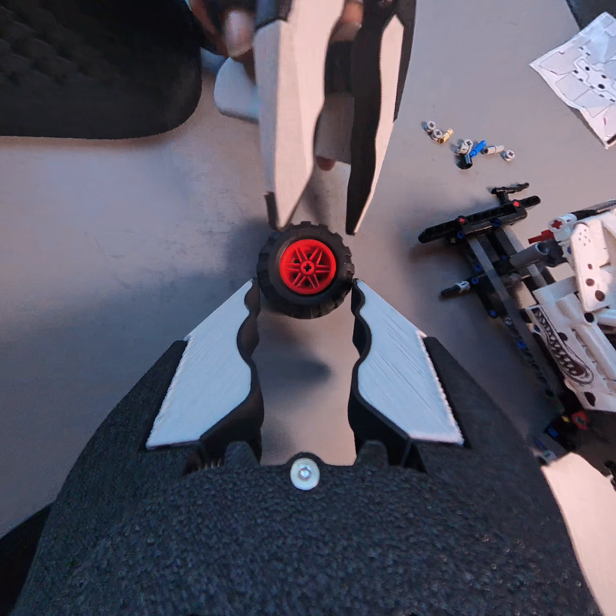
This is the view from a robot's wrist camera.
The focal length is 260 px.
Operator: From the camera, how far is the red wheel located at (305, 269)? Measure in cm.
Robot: roughly 14.5 cm
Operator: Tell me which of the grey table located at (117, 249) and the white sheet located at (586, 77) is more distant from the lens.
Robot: the white sheet
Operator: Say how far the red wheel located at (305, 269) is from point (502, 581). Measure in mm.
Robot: roughly 127 mm
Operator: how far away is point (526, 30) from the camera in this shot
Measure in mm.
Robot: roughly 250 mm
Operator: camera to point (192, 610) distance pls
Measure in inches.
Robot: roughly 1.4 in
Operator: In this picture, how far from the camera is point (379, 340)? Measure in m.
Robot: roughly 0.092 m
